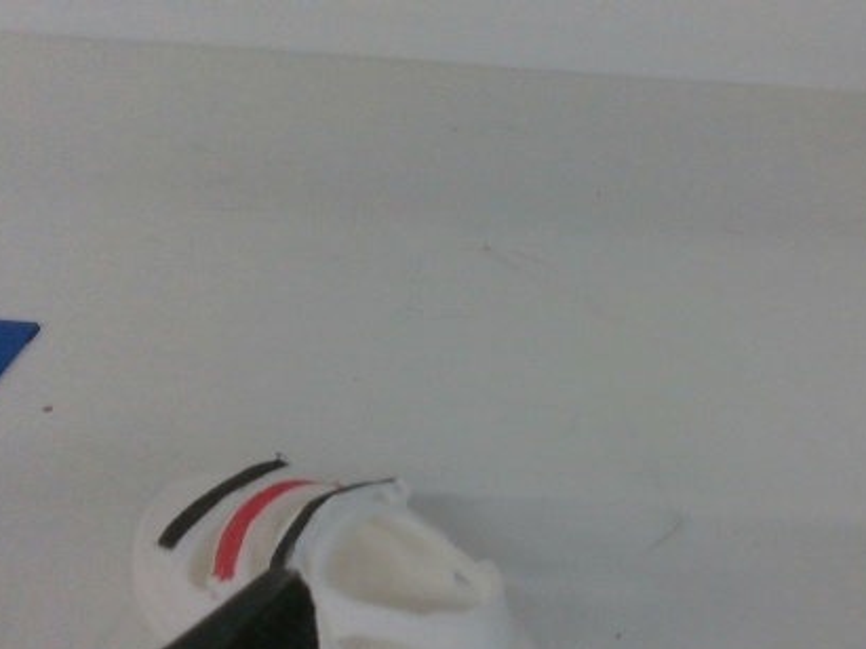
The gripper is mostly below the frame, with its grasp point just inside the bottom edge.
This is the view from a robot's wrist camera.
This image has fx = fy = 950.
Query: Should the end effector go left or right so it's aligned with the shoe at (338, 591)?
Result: left
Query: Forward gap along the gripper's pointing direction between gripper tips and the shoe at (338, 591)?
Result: about 10.2 centimetres
